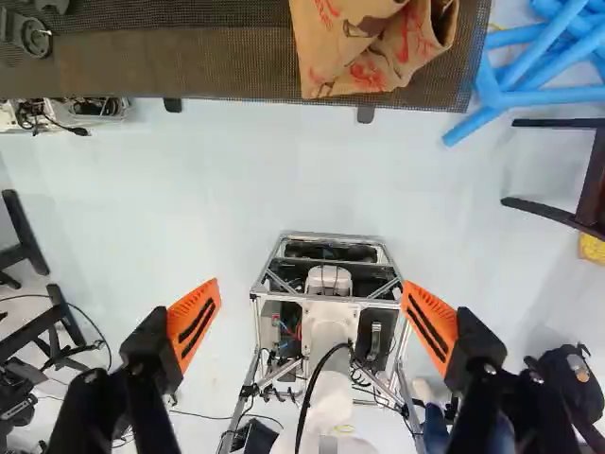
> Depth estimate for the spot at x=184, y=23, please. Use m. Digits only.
0.405
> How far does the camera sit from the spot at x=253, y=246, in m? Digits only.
1.324
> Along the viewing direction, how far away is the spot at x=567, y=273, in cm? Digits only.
123.5
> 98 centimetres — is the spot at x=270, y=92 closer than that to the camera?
Yep
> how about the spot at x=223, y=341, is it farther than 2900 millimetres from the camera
Nope
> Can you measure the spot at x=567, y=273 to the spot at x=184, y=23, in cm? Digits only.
198.2
